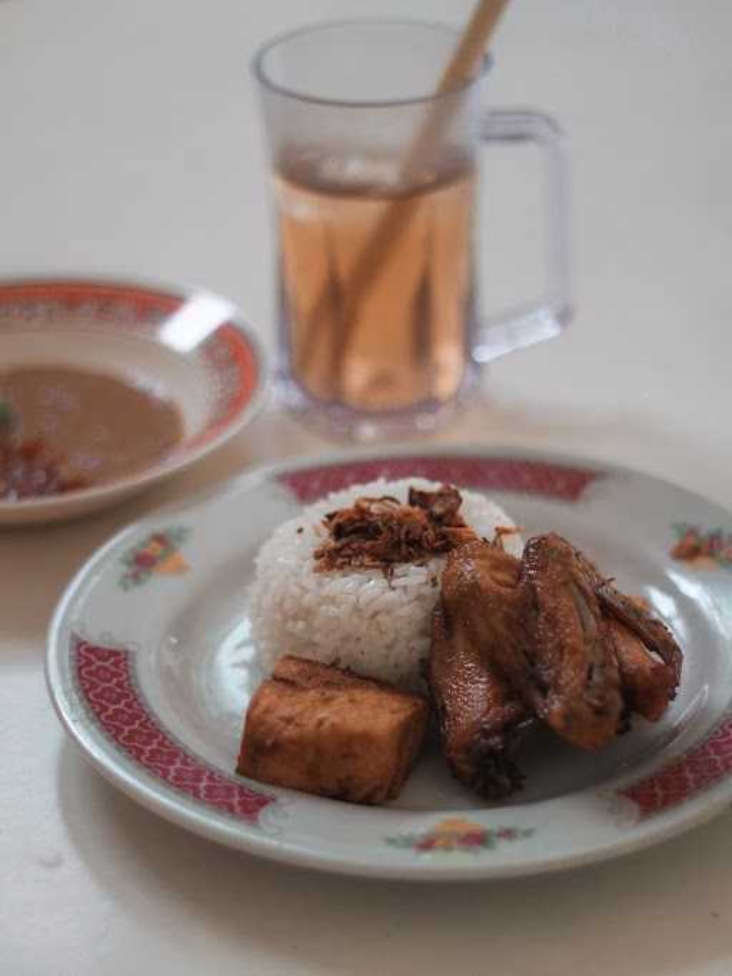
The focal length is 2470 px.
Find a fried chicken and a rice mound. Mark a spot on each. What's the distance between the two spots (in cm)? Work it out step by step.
Fried chicken: pixel (538, 656), depth ≈ 72.2 cm
Rice mound: pixel (353, 598), depth ≈ 78.6 cm
Gap across the image ≈ 5.6 cm
Depth gap = 78.6 - 72.2 = 6.4 cm
Total distance = √(gap across the image² + depth gap²) = √(5.6² + 6.4²) = 8.5 cm
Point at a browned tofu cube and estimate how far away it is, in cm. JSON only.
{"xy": [332, 733], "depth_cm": 71.9}
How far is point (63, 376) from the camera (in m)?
0.99
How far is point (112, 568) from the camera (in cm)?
82.9
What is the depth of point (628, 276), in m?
1.11
